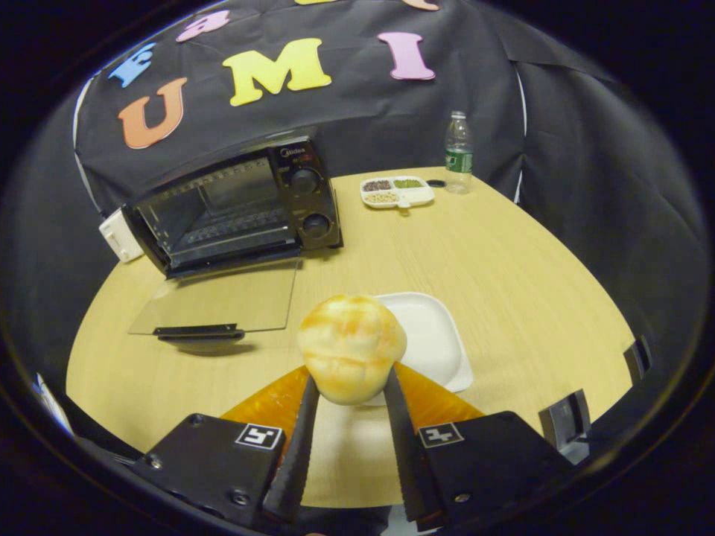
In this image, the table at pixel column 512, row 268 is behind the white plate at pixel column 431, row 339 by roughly 60 millimeters.
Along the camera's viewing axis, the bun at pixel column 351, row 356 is 121 millimeters out.
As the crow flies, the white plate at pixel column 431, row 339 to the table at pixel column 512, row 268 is 179 millimeters.
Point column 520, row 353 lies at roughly 198 millimeters from the camera.
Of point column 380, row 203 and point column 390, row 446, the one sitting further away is point column 380, row 203.
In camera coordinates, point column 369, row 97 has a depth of 597 millimeters.
